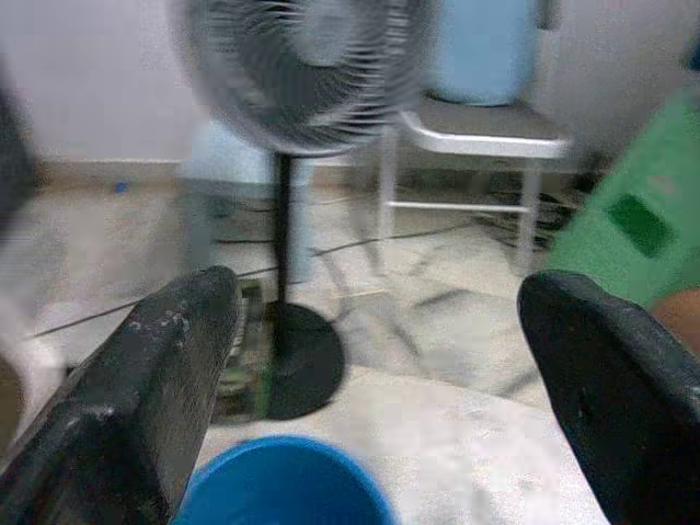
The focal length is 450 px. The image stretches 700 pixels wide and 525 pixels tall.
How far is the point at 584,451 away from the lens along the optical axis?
0.250 feet

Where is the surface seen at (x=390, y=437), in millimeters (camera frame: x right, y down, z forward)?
(77, 336, 844)

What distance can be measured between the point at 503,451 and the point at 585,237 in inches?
20.83

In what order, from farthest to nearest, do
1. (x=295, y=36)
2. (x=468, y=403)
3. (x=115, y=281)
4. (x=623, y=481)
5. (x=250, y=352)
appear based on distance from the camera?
(x=115, y=281)
(x=468, y=403)
(x=250, y=352)
(x=295, y=36)
(x=623, y=481)

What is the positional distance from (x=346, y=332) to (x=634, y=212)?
0.67 m

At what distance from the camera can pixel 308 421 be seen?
0.85 m

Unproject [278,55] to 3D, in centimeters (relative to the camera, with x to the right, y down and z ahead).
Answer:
(-6.9, -20.1, 43.2)

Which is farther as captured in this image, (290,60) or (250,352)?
(250,352)

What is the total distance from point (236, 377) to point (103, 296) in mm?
463

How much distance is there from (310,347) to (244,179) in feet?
1.27

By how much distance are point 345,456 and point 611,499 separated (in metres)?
0.54

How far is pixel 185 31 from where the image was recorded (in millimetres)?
387

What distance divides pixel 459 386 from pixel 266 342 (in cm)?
41.7

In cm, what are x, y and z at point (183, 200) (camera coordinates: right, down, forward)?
(-36.6, -13.6, 97.6)

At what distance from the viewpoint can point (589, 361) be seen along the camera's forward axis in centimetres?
7.4

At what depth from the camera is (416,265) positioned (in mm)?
1204

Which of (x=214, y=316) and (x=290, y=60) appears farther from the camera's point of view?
(x=290, y=60)

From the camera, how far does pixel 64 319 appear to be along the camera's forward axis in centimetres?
94.0

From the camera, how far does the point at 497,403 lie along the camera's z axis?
36.07 inches

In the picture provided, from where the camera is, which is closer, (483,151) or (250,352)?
(250,352)

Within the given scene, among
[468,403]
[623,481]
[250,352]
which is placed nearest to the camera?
[623,481]

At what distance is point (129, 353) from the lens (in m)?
0.06

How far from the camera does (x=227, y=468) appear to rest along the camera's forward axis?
1.826 feet
